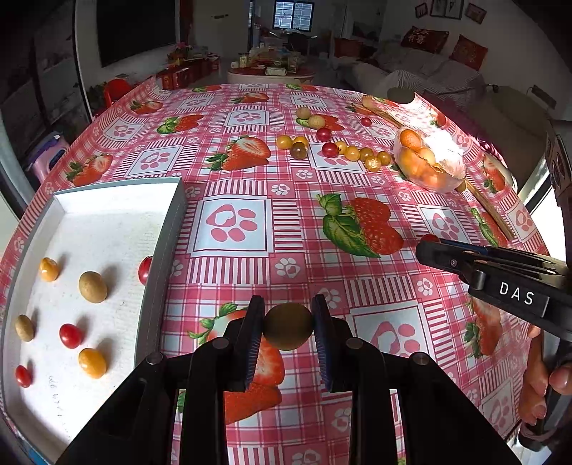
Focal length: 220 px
the bench at (250, 200) farther than the brownish-green round fruit at (289, 326) by (centimeters) = 11.8
the point at (271, 300) farther than the point at (291, 346) by (centimeters) = 5.6
the point at (338, 76) farther than the white tray at (107, 229) by (centimeters) = 245.1
the point at (322, 303) farther than the point at (420, 408) by (centimeters) = 6.6
the point at (260, 397) farther than the point at (371, 358) by (centimeters) = 5.5
the point at (271, 300) ↔ the point at (322, 303) distance (centimeters) = 6.3
distance from the white tray at (107, 229) to the brownish-green round fruit at (289, 326) (centimeters) = 21.2
